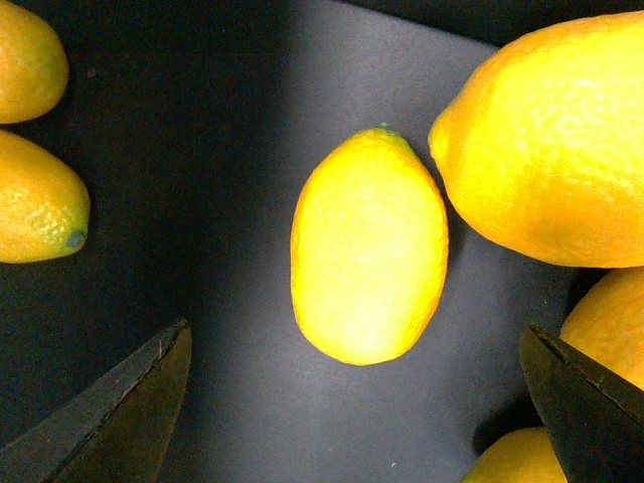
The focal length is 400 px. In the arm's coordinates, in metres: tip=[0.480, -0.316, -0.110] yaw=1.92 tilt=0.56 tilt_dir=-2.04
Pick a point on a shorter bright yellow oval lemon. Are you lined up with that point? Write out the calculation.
Shorter bright yellow oval lemon: at (369, 230)
Where the gripper would land: (380, 310)
Offset right in the picture ≈ -0.004 m
Offset up in the picture ≈ 0.025 m
Picture right, in the arm's axes = (cos(yaw), sin(yaw)) = (cos(1.92), sin(1.92)) = (-0.342, 0.940)
Picture up, in the arm's axes = (-sin(yaw), cos(yaw)) = (-0.940, -0.342)
Move = offset right · picture right + offset up · picture up = -0.004 · (-0.342, 0.940) + 0.025 · (-0.940, -0.342) = (-0.022, -0.012) m
New position = tip + move = (0.480, -0.316) + (-0.022, -0.012) = (0.458, -0.328) m
Length of the move = √((-0.022)² + (-0.012)²) = 0.025 m
Lined up (within 0.02 m)? 0.025 ≥ 0.02, so no
